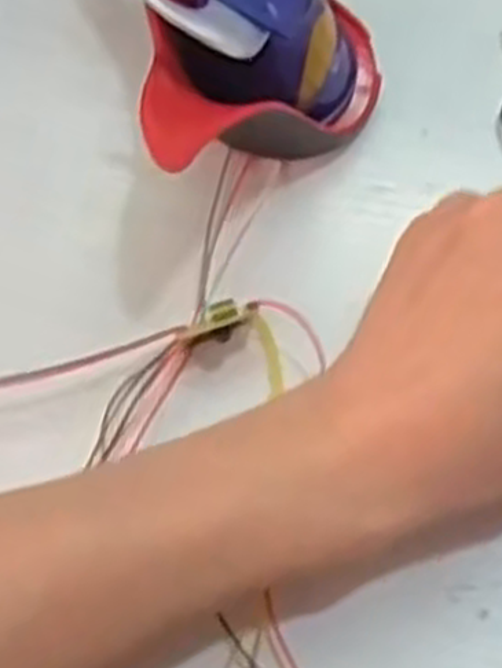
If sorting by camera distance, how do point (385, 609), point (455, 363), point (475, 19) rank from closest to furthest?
point (455, 363), point (385, 609), point (475, 19)

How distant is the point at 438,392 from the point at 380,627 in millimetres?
83

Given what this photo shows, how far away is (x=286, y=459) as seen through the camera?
26.5 centimetres

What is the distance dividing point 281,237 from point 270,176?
0.02 metres

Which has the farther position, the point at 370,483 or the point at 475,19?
the point at 475,19

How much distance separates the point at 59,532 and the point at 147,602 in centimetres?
2.7

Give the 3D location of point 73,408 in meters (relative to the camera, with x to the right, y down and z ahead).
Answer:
(-0.051, 0.022, 0.319)

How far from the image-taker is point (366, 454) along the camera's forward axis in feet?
0.85

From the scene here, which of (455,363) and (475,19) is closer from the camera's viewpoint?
(455,363)

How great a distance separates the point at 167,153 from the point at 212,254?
7.0 centimetres

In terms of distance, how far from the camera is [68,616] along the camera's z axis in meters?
0.25

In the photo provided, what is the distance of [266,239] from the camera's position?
1.122 feet

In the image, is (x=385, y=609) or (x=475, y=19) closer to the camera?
(x=385, y=609)

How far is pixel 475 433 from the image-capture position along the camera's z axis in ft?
0.84

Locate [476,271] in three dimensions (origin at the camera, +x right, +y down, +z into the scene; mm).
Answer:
(54, -15, 259)

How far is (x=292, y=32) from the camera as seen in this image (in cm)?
30.5

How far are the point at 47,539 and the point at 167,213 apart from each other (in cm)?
12.3

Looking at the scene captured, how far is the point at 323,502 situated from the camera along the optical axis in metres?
0.26

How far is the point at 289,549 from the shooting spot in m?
0.26

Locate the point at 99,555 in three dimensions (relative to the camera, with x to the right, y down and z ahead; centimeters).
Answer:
(-3.5, 5.2, 25.5)

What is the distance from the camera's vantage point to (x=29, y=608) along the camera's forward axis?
250mm

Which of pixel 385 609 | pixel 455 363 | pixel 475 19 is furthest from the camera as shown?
pixel 475 19

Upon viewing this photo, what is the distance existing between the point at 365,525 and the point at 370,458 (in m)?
0.02
